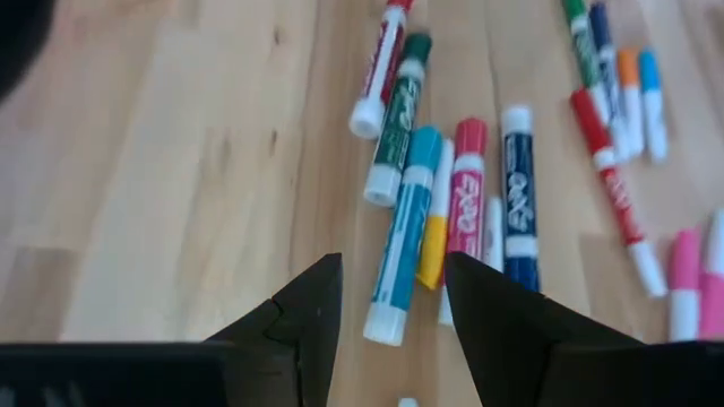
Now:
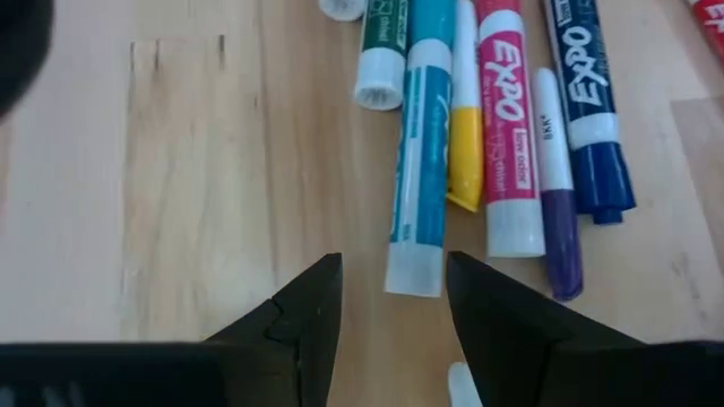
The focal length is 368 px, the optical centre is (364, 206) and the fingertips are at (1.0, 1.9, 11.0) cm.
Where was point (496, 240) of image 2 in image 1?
[444, 312]
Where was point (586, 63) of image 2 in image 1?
[521, 200]
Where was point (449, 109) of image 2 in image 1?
[426, 215]
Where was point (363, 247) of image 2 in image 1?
[351, 302]
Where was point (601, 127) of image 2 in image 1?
[525, 245]
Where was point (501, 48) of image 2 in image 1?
[467, 180]
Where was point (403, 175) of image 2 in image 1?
[388, 255]
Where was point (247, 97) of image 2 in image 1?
[285, 178]
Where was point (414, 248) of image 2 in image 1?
[388, 309]
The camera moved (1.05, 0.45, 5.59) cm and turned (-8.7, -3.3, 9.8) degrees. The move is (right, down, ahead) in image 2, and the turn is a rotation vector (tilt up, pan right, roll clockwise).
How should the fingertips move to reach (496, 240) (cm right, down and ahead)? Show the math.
In image 1: (444, 312)
Lens distortion: small
Without the rotation = (444, 312) rotated by (8.7, 3.3, -9.8) degrees = (476, 238)
Disparity in x = 476 - 496 = -20 px
Pixels from centre = 476 - 364 = 112 px
Depth = (focal length * move right - pixels from centre * move ahead) / disparity = (368 * 1.05 - 112 * 5.59) / (-20) = (386.4 - 626.08) / (-20) = -239.68 / (-20) = 12.0 cm
Right of the camera = (x - centre x) * depth / focal length = (496 - 364) * 12.0 / 368 = 4.3 cm
Down from the camera = (y - centre y) * depth / focal length = (240 - 206) * 12.0 / 368 = 1.1 cm
Offset = (right, down, depth) - fingertips = (4.3, 1.1, 12.0) - (1.0, 1.9, 11.0) = (3.3, -0.8, 1.0) cm
If I closed now, would that point be between the fingertips? maybe
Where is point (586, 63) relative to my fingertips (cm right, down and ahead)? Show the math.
In image 1: (521, 200)
Lens distortion: small
Without the rotation = (521, 200) rotated by (8.7, 3.3, -9.8) degrees = (542, 113)
Disparity in y = 113 - 63 = 50 px
Pixels from centre = 113 - 206 = -93 px
Depth = (focal length * move down - pixels from centre * move ahead) / disparity = (368 * 0.45 - (-93) * 5.59) / 50 = (165.6 - (-519.87)) / 50 = 685.47 / 50 = 13.7 cm
Right of the camera ≈ 8.4 cm
Down from the camera ≈ -5.4 cm
Offset = (right, down, depth) - fingertips = (8.4, -5.4, 13.7) - (1.0, 1.9, 11.0) = (7.4, -7.3, 2.7) cm
If I closed now, would that point be between the fingertips? no
